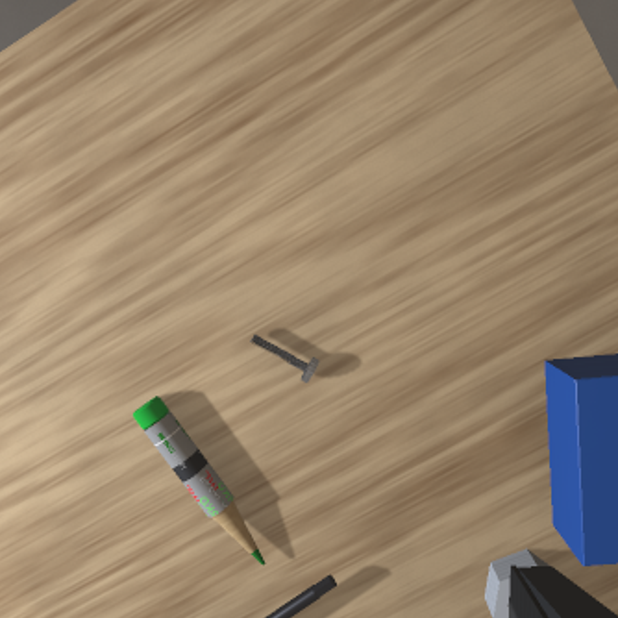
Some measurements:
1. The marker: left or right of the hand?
Hmm, left.
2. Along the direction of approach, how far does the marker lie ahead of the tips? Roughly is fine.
Roughly 166 mm.
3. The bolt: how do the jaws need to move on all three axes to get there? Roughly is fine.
3 mm to the right, 7 mm up and 171 mm forward, gripper frame.
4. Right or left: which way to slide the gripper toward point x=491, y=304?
Going by the photo, right.
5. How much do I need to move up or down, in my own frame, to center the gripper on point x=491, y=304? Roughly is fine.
About 31 mm up.
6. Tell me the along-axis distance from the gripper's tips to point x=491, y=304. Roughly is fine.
Looks like 173 mm.
